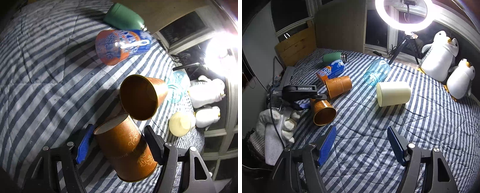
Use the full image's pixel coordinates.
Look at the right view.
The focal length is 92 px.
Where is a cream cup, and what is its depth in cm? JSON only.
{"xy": [393, 94], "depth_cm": 24.3}
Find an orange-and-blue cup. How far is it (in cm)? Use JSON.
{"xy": [331, 71], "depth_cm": 35.3}
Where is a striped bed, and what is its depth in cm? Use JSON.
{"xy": [375, 141], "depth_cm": 23.0}
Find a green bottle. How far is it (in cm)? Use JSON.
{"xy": [334, 58], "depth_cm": 42.0}
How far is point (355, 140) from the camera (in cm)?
23.6
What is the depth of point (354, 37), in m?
0.48
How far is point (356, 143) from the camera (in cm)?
23.0
